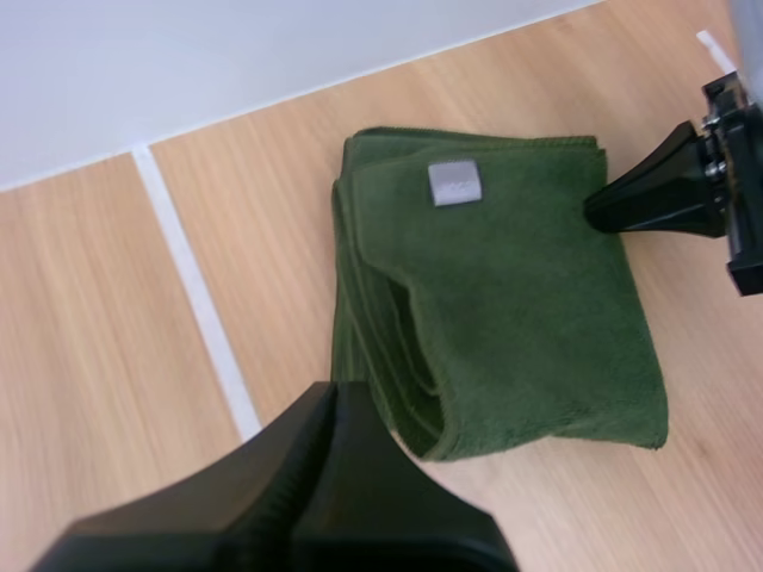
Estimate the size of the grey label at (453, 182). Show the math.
Actual span: about 3.2 cm
Opposite edges: (430, 186), (480, 179)
Span in the image = sqrt((480 - 430)^2 + (186 - 179)^2) = 50 px
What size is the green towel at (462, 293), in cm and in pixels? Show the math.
Actual span: about 18.4 cm
Opposite edges: (337, 293), (636, 293)
Span in the image = 636 - 337 = 299 px
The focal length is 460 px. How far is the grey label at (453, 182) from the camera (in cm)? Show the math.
Depth = focal length * actual span / span in the image = 460 * 3.2 / 50 = 29.4 cm
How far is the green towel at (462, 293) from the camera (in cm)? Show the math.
Depth = focal length * actual span / span in the image = 460 * 18.4 / 299 = 28.3 cm
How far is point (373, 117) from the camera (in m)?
0.33
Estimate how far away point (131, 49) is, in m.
0.24
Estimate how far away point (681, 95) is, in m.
0.36
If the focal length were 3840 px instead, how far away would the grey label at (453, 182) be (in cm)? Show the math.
Depth = focal length * actual span / span in the image = 3840 * 3.2 / 50 = 245.8 cm
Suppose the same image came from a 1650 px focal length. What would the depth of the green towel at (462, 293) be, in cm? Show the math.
Depth = focal length * actual span / span in the image = 1650 * 18.4 / 299 = 101.5 cm
